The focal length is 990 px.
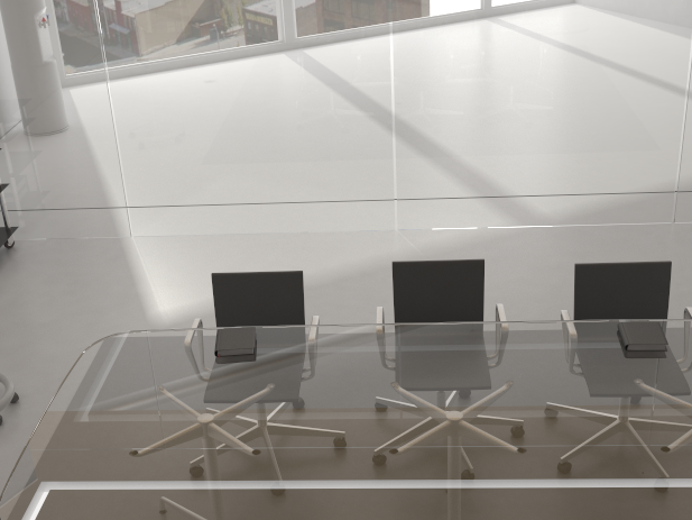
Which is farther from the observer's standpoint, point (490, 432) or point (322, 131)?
point (322, 131)

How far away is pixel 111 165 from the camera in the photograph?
270 inches

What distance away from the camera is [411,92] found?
6.54 metres

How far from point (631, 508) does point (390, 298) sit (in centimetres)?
308

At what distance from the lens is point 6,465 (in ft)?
15.1

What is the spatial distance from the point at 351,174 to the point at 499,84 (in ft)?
3.74

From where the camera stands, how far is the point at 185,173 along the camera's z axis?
6848mm

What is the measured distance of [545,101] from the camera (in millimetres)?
6518

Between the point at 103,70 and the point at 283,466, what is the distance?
4044 millimetres

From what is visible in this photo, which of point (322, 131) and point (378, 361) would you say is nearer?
point (378, 361)

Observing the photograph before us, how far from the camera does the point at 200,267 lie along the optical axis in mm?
6535

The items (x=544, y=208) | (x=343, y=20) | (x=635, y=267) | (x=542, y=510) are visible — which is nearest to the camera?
(x=542, y=510)

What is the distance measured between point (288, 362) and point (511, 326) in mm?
940

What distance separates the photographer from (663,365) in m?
3.78

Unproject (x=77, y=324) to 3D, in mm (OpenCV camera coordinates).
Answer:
(-1598, 381, 5888)

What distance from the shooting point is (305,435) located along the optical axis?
3.47m

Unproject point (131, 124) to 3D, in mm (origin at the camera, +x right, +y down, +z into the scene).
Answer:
(-1443, -912, 6721)

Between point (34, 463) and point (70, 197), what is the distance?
12.6 ft

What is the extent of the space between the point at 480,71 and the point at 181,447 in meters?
3.83

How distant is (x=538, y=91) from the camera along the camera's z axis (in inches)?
256

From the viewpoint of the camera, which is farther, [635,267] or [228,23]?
[228,23]

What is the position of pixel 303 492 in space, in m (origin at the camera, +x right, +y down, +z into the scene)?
(-0.14, 0.75, 3.17)

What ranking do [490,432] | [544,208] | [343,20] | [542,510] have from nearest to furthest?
[542,510] → [490,432] → [343,20] → [544,208]
